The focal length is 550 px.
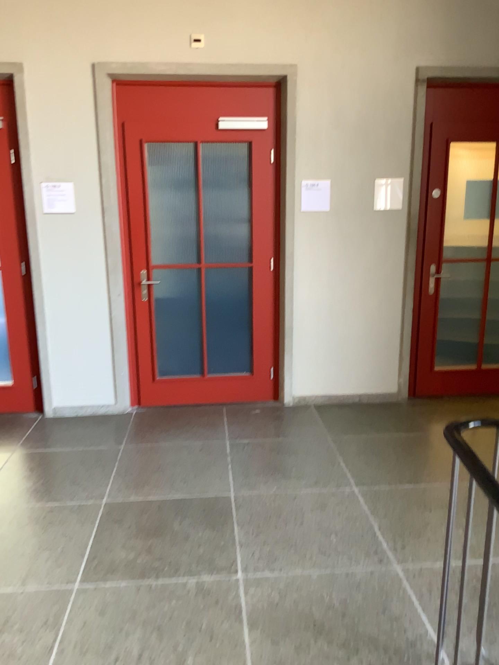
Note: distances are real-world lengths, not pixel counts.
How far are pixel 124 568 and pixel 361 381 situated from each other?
253 centimetres

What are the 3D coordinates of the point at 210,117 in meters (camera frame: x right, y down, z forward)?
(-0.27, -1.47, 3.91)

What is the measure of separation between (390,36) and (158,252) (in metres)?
2.22

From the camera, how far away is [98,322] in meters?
4.08

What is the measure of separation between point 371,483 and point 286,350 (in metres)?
1.38

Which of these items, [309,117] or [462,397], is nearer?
[309,117]

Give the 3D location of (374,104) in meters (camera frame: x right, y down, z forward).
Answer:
(0.90, -1.58, 3.93)

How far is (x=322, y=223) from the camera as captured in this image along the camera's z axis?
407 cm

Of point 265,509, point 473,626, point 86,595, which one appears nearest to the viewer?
point 473,626

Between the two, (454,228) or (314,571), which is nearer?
(314,571)

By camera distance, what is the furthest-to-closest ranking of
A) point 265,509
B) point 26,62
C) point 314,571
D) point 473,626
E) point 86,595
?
point 26,62, point 265,509, point 314,571, point 86,595, point 473,626

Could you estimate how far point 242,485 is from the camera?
3109mm

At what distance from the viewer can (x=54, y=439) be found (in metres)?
3.74

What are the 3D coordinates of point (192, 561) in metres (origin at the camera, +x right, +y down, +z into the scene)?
(-0.25, 1.05, 2.46)

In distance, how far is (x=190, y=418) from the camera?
4109 millimetres

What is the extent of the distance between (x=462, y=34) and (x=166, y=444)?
3504 millimetres

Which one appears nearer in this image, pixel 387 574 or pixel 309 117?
pixel 387 574

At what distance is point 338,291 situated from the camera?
420cm

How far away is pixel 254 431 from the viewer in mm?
3869

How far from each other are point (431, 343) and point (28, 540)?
327 centimetres

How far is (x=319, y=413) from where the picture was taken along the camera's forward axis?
165 inches

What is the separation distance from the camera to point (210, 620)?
6.91 ft

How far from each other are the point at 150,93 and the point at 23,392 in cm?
239
